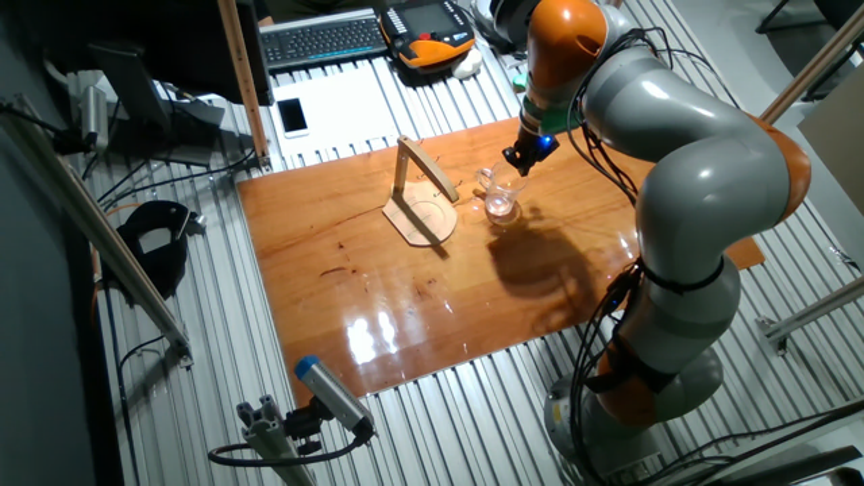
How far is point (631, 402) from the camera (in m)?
0.956
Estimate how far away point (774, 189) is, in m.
0.727
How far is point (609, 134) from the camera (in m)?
0.885
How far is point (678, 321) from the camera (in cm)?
86.8
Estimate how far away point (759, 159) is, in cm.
72.8
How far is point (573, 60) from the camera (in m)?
0.995
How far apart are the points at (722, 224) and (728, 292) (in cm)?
14.5
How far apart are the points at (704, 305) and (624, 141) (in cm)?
25.3
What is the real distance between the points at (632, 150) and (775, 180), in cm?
20.3
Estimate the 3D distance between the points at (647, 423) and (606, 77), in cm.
54.1
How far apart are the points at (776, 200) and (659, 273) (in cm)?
16.9
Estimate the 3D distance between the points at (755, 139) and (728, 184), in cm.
8.3
